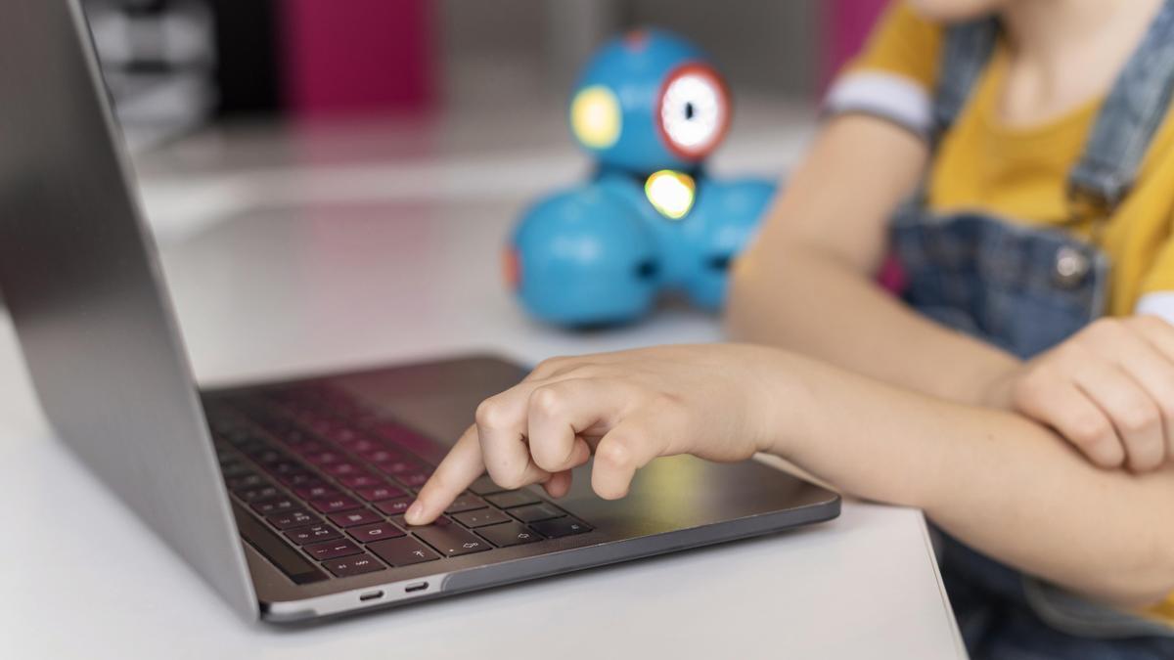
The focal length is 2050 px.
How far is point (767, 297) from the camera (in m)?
0.949
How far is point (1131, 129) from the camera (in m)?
0.872
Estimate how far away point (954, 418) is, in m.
0.718
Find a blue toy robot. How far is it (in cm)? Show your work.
Pixel: (638, 193)
Edge pixels: (591, 325), (692, 45)
Size in the image = √((692 − 591)² + (325 − 45)²) = 298 px
Actual size ≈ 15.1 cm
Distance from the camera = focal length × actual size / size in the image = 2050 × 15.1 / 298 = 103.9 cm
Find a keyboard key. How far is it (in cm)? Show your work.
Pixel: (451, 539)
Edge pixels: (409, 529), (492, 547)
Size in the image = √((492 − 409)² + (547 − 529)²) = 85 px
Actual size ≈ 2.7 cm
Distance from the camera = focal length × actual size / size in the image = 2050 × 2.7 / 85 = 65.1 cm
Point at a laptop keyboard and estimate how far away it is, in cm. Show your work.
Pixel: (353, 489)
Edge pixels: (216, 447), (586, 531)
Size in the image = √((586 − 216)² + (531 − 447)²) = 379 px
Actual size ≈ 13.0 cm
Distance from the camera = focal length × actual size / size in the image = 2050 × 13.0 / 379 = 70.3 cm
